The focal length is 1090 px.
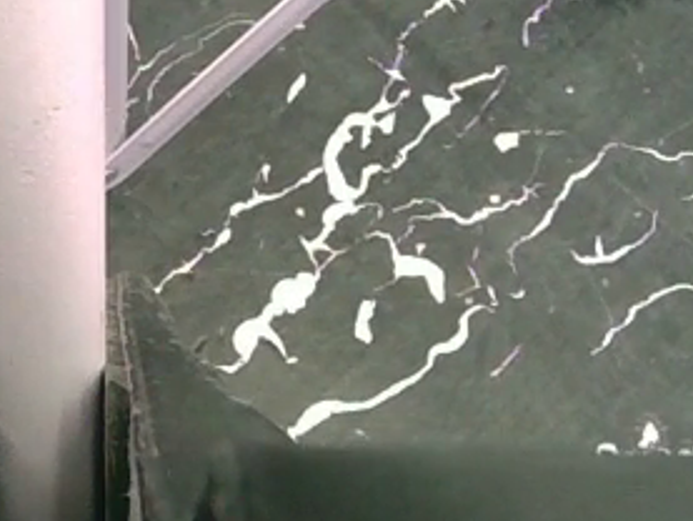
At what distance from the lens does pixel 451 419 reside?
0.926 ft

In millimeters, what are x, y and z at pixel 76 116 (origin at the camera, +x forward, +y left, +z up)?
(88, 23, 12)

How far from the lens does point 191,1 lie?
0.311m

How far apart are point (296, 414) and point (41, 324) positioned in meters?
0.182

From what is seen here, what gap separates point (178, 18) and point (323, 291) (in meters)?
0.090

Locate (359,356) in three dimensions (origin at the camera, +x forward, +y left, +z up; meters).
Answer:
(0.283, -0.002, -0.024)

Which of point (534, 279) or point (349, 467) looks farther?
point (534, 279)

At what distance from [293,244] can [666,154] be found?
4.26 inches

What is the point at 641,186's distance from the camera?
1.039ft

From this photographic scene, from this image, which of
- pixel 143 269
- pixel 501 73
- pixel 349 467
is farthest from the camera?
pixel 501 73

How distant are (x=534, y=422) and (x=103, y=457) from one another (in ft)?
0.636

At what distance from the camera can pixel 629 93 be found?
32.8 cm

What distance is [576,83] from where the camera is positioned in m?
0.325

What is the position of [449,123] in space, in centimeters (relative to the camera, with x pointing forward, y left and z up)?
(31.3, -2.7, 3.8)

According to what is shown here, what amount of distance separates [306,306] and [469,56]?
0.091 m

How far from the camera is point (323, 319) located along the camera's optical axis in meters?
0.285

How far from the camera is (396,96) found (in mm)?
313

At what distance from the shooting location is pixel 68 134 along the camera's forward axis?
0.089 m

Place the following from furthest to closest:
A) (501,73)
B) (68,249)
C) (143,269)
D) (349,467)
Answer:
(501,73)
(143,269)
(68,249)
(349,467)

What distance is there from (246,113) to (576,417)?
0.114 meters

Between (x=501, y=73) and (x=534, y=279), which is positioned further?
(x=501, y=73)

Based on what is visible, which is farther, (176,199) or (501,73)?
(501,73)

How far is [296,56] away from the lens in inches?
12.25
